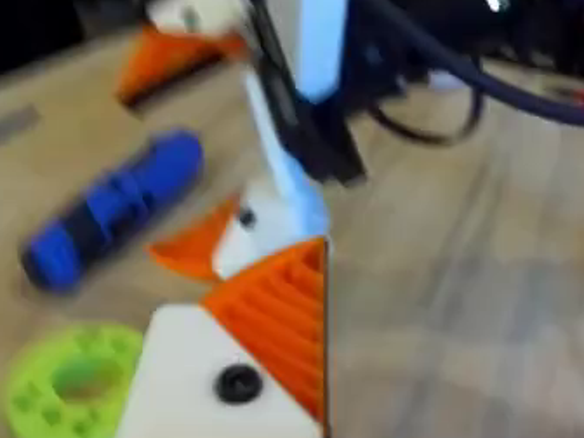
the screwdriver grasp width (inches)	2
